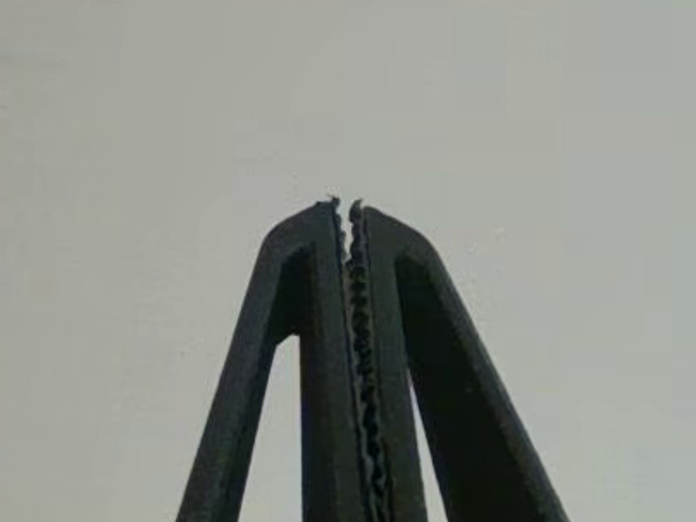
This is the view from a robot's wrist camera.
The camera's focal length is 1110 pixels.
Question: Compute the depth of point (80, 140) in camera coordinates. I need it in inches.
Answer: 7.1 inches.

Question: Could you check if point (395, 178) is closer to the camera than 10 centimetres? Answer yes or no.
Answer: No.

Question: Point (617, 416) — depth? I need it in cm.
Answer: 21.8 centimetres.

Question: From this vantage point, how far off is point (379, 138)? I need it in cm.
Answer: 18.1 centimetres.

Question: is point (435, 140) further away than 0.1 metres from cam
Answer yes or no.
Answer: Yes.

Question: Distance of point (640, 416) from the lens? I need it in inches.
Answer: 8.6 inches.

